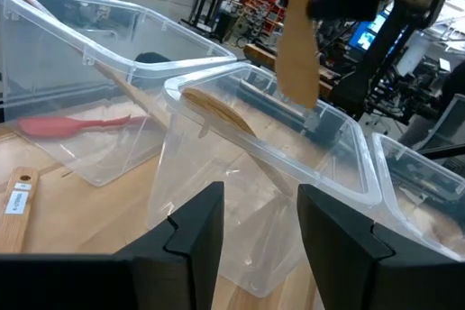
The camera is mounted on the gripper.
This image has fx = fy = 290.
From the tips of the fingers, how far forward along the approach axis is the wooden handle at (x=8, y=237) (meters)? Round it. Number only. 0.10
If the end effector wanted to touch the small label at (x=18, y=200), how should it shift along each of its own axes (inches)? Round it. left: 8, then down: 3, then forward: 5
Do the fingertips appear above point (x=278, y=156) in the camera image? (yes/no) No.
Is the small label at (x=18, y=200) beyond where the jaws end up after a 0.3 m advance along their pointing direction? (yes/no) No.
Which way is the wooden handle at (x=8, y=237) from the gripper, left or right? left
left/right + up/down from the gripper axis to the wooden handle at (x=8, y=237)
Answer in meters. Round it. left: 0.19, then down: 0.09
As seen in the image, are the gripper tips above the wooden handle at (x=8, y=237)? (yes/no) Yes.
